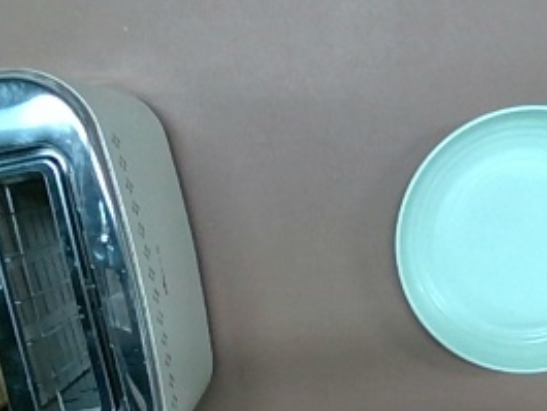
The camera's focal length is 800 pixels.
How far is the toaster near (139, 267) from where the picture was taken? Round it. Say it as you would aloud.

forty-six centimetres

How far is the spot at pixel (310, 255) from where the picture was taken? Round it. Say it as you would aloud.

sixty-two centimetres

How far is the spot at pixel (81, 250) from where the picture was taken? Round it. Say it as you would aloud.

forty-four centimetres

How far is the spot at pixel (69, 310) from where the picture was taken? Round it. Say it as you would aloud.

forty-six centimetres

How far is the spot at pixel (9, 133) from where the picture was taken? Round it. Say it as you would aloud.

forty-four centimetres

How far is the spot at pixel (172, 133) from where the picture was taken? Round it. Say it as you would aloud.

sixty-two centimetres

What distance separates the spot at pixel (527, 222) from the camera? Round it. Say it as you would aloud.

fifty-nine centimetres

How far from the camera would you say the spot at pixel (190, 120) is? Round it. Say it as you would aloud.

sixty-two centimetres

